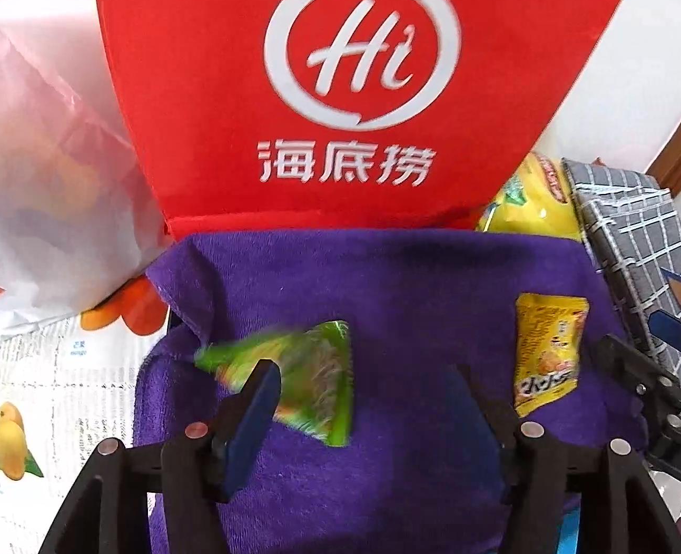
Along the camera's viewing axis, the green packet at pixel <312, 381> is 6.2in out.
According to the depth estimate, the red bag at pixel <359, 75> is 4.8in from the camera.
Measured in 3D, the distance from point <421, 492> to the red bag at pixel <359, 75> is 8.7in.
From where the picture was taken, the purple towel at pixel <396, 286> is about 8.9in away.
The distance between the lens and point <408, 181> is 7.1in.
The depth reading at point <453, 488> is 6.2in.
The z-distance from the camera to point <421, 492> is 6.2in.
